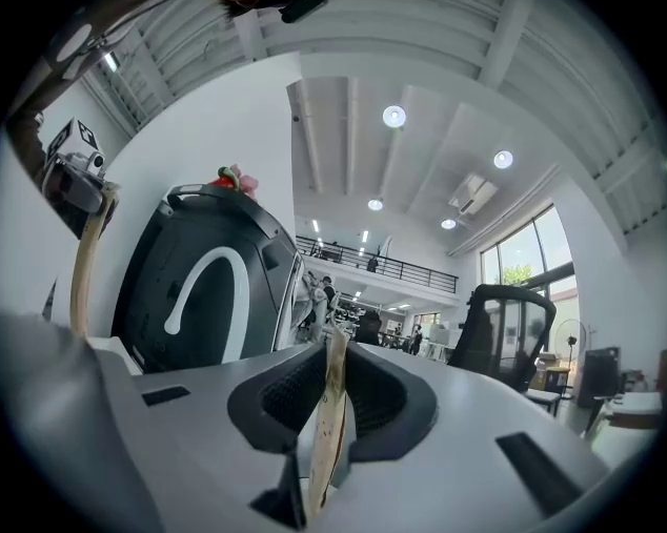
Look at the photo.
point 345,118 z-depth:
369 cm
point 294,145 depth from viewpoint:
494 cm
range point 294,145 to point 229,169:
623 cm
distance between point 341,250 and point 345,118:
482 cm
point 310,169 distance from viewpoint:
587 cm
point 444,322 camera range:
542 cm
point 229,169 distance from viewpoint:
42 cm
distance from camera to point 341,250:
673 cm
